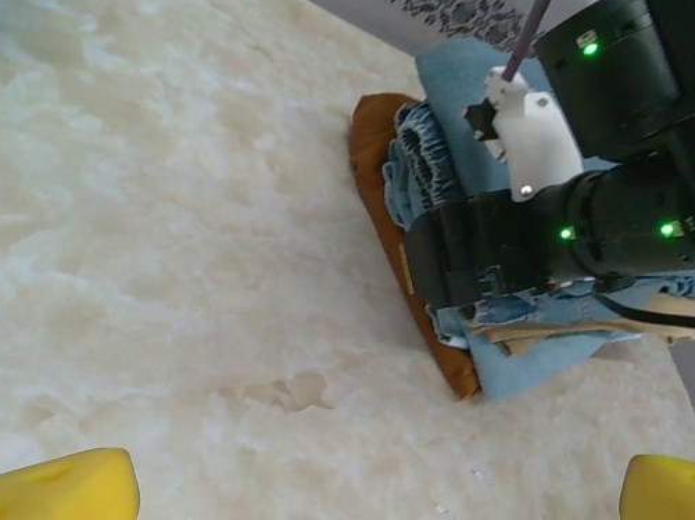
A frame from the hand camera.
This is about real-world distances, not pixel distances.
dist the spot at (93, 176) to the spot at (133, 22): 15.3 centimetres
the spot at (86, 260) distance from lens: 31.1 centimetres
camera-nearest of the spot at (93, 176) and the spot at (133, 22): the spot at (93, 176)
